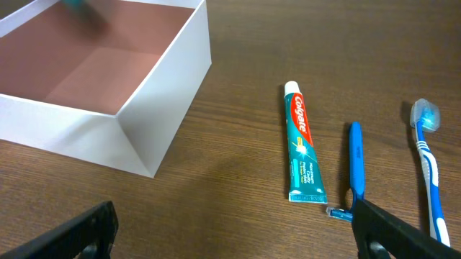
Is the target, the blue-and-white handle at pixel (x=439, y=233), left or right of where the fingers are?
Right

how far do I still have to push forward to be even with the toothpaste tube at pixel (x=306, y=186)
9.8 cm

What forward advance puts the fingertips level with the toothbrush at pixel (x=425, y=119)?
16.2 cm

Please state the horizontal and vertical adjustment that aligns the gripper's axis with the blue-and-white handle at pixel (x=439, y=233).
16.7 cm to the right; 8.1 cm down

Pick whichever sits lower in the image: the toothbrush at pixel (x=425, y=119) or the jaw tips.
The jaw tips

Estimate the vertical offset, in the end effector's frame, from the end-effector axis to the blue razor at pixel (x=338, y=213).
7.5 cm down

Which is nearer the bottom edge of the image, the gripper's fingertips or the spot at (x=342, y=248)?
The spot at (x=342, y=248)

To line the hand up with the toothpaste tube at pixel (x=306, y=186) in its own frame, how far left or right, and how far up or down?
7.0 cm to the right; 6.4 cm down

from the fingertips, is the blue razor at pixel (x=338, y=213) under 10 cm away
No

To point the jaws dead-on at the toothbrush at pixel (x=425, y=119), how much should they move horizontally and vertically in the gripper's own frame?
21.3 cm to the right; 2.4 cm down

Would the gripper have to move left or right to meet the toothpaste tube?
Right

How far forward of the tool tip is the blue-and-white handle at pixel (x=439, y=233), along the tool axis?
6.2 cm

